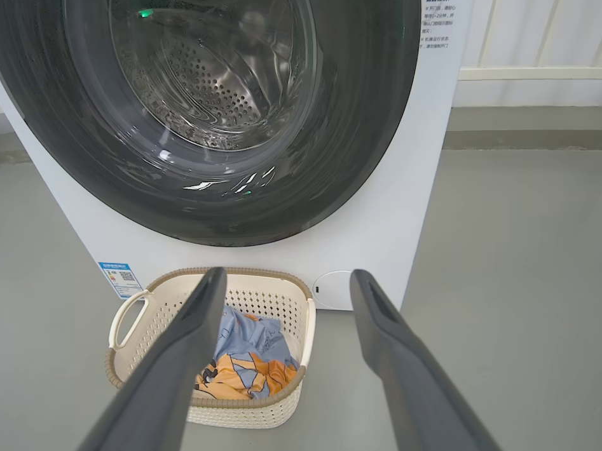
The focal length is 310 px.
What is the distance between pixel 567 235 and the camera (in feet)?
2.387

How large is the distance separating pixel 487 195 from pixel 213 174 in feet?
2.478

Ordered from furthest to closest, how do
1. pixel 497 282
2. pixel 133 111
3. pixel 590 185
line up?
pixel 590 185 → pixel 497 282 → pixel 133 111

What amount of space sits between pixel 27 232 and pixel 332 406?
95.1 centimetres

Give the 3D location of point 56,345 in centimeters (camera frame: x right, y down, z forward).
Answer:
(-46.9, 23.1, 55.9)

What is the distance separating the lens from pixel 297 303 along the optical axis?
20.21 inches

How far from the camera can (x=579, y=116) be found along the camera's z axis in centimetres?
107.9

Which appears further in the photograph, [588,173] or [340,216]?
[588,173]

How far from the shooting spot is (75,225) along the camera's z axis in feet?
1.627

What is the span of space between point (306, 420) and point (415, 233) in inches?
12.22

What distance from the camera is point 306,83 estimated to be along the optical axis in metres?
0.359

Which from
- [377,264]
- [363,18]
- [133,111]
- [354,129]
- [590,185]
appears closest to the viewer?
[363,18]

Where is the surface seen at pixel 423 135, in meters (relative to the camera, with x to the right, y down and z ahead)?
(0.138, -0.102, 0.365)

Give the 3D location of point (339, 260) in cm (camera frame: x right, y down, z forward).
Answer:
(6.0, 5.5, 50.0)

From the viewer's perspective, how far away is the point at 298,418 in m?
0.454

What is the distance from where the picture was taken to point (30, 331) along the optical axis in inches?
22.89

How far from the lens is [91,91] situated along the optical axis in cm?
37.1

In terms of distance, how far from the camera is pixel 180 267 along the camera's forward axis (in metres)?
0.540

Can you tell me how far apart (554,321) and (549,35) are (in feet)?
2.902

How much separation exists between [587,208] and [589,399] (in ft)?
1.773

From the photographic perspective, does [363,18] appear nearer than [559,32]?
Yes

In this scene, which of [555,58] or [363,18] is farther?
[555,58]

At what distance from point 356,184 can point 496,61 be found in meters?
0.995
